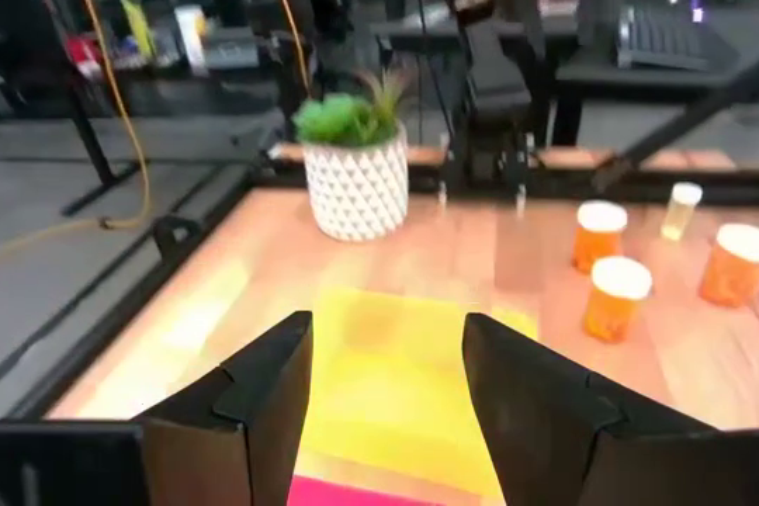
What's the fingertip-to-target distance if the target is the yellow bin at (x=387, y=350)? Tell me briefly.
I'd put it at 12.6 inches.
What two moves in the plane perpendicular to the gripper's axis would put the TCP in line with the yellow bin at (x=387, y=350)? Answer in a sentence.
The gripper should go 0.9 inches to the right and 6.7 inches down.
